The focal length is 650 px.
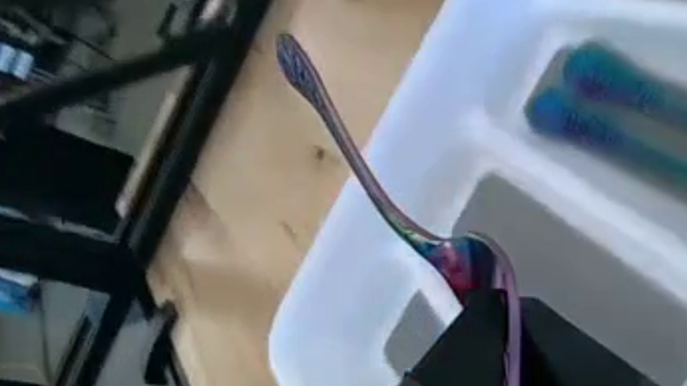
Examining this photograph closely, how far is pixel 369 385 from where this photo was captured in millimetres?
268

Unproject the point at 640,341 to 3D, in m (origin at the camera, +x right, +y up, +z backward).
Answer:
(0.088, -0.044, -0.181)

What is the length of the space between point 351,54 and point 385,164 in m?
0.171

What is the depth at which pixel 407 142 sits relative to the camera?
0.260m

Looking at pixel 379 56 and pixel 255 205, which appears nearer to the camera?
pixel 379 56

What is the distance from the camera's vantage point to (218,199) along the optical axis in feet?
1.700

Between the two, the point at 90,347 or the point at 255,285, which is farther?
the point at 90,347

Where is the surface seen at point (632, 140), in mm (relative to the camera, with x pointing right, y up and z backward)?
(98, 18, -207)

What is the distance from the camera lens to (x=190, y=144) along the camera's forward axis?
0.585 meters

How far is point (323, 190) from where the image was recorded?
0.386 meters

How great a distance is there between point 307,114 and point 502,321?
0.359 meters

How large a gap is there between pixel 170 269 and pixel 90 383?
0.149m

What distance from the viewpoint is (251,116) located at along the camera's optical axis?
518mm

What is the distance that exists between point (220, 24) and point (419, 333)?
0.383m

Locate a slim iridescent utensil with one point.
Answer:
(393, 217)

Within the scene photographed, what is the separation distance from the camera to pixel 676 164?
7.50 inches

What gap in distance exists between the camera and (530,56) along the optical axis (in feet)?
0.848

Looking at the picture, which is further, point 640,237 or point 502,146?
point 502,146
